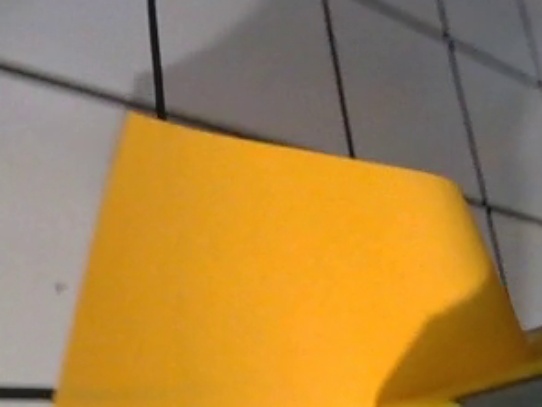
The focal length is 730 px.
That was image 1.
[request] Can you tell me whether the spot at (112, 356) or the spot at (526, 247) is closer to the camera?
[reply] the spot at (112, 356)
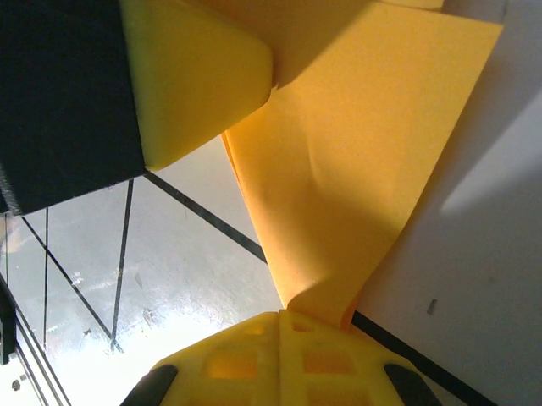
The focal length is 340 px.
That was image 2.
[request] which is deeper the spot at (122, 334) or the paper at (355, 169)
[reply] the spot at (122, 334)
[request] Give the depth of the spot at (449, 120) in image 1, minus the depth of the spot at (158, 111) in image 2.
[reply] 32.7 cm
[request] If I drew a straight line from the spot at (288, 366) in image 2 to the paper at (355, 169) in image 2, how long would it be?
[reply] 4.4 cm
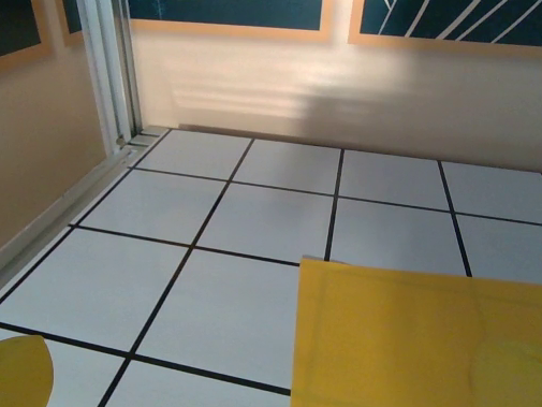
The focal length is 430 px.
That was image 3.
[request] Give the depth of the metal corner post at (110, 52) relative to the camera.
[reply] 46.8 cm
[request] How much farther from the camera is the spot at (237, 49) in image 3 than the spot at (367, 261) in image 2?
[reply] 39.4 cm
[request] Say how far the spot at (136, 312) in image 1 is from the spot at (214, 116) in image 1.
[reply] 8.9 cm
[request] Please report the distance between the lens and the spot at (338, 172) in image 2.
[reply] 7.8 cm
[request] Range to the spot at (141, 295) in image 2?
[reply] 15.4 cm
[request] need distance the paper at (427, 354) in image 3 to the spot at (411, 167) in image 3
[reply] 23.7 cm
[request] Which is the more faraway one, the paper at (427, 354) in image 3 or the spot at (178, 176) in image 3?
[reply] the spot at (178, 176) in image 3
